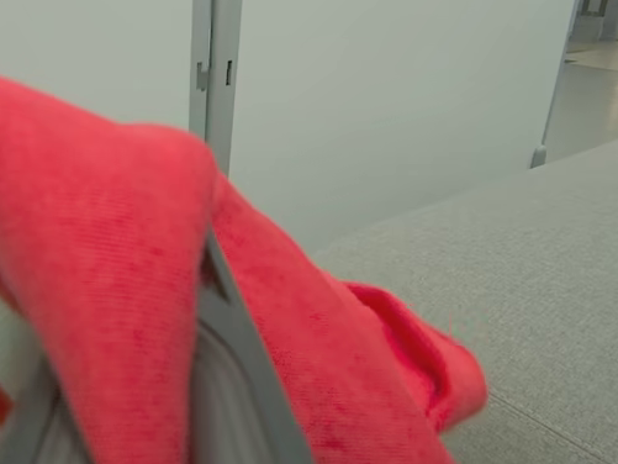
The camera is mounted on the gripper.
please estimate depth for pixel (533, 188)
Tell me briefly. The distance between the lens and pixel (533, 188) is 0.866 m.
How much distance separates the camera from pixel (482, 157)? Tell me briefly. From the lens, pixel (482, 157) is about 1.388 m away.
In this picture, how far from the camera is pixel (523, 221)? Use a full sentence. The estimated depth of pixel (523, 221) from the camera is 0.740 m.
Tell me the distance between the camera and pixel (385, 203). Tell me briefly. From the lens, pixel (385, 203) is about 1.187 m away.
How far is pixel (581, 422) from where the picture was taken? Use a full sentence. From where the picture was taken, pixel (581, 422) is about 0.483 m away.
How far is pixel (281, 167) from where the picture was taken? Use a full sentence. As far as I can tell, pixel (281, 167) is 0.950 m from the camera.
distance from camera to pixel (547, 274)? Tell me briefly. The camera depth at pixel (547, 274) is 0.625 m.
